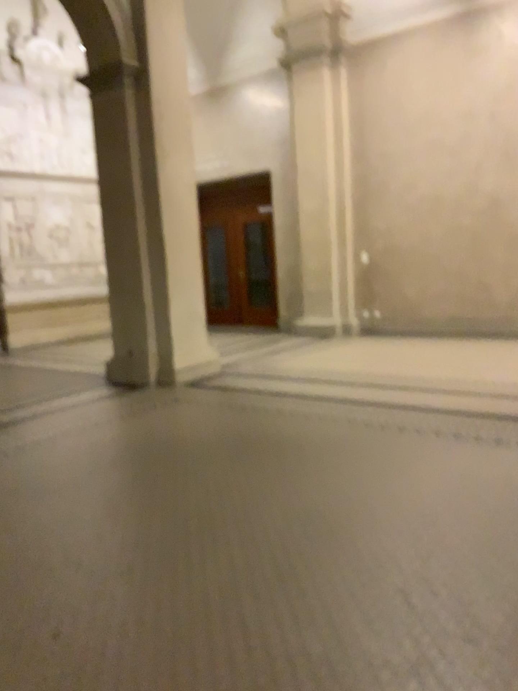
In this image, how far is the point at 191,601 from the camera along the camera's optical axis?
2027 millimetres

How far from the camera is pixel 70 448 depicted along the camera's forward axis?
392 centimetres

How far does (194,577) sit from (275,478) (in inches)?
40.4

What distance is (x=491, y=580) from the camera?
2066 millimetres

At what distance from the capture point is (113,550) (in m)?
2.44

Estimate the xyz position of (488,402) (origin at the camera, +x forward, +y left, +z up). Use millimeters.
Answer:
(4293, -1690, -471)

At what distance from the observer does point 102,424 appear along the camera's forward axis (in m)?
4.47

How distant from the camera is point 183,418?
4.47 metres

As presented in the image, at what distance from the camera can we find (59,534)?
263 centimetres

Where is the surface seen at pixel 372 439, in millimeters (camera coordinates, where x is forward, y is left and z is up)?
(3676, -719, -641)

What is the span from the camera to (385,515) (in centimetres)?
261

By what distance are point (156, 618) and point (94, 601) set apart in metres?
0.27

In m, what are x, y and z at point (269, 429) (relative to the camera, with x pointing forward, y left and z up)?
(4.05, -0.08, -0.63)

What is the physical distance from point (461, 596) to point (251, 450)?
1.81 metres

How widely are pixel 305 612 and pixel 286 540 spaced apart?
0.52 m

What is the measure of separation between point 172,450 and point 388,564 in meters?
1.83

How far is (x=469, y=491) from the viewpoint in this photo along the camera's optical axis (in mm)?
2814
